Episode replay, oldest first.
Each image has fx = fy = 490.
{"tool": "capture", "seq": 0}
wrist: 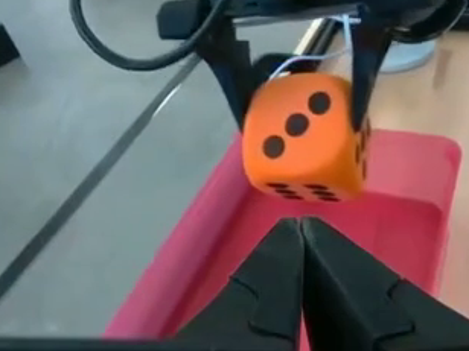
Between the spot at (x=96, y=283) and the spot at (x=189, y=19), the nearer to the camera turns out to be the spot at (x=189, y=19).
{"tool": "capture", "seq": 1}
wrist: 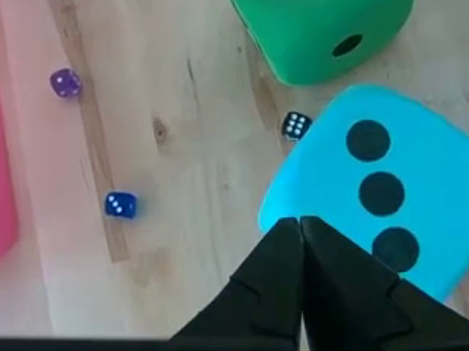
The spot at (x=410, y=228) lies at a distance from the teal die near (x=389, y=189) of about 16 millimeters.
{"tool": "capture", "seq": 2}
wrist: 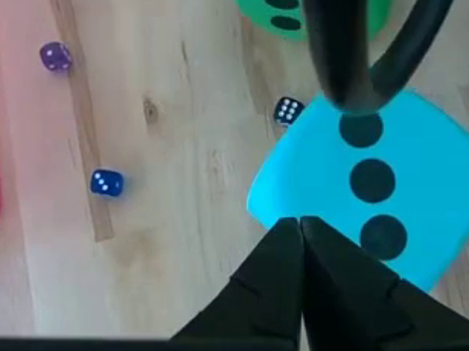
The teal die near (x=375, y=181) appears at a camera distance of 184 millimeters.
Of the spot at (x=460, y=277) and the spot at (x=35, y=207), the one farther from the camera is the spot at (x=35, y=207).
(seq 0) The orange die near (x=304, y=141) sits 327 millimeters from the camera.
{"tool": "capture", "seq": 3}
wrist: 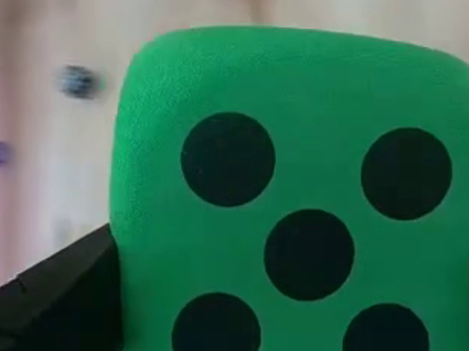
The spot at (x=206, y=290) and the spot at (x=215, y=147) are 26 millimeters apart.
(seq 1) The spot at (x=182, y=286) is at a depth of 280 millimeters.
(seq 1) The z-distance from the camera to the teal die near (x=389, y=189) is 185 millimeters.
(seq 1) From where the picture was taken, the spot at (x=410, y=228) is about 181 millimeters away.
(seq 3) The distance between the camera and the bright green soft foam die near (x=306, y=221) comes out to 88 millimeters.
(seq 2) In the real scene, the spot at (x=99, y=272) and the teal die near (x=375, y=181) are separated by 172 millimeters, point to point.
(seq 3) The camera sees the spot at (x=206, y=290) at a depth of 89 millimeters.
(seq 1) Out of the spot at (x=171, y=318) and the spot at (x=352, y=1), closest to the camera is the spot at (x=352, y=1).
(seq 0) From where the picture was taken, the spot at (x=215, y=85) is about 2254 millimeters away.
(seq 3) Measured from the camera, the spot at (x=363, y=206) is 87 millimeters away.
